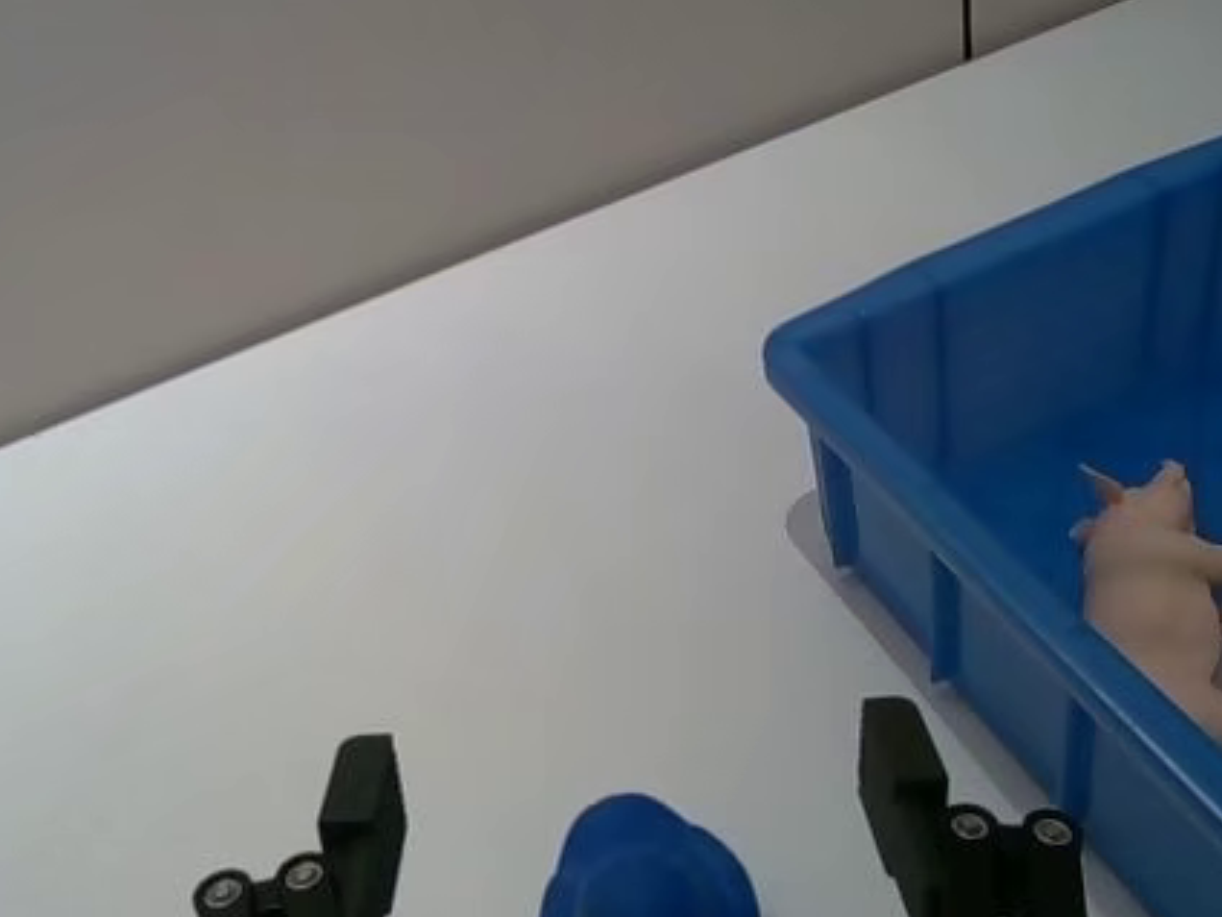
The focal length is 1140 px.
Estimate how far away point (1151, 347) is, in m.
0.335
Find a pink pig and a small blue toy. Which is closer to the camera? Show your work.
Pink pig: at (1148, 563), depth ≈ 26.1 cm
Small blue toy: at (649, 901), depth ≈ 20.5 cm
Depths: 20.5 < 26.1
Answer: small blue toy
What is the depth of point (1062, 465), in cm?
32.4
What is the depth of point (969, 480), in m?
0.326
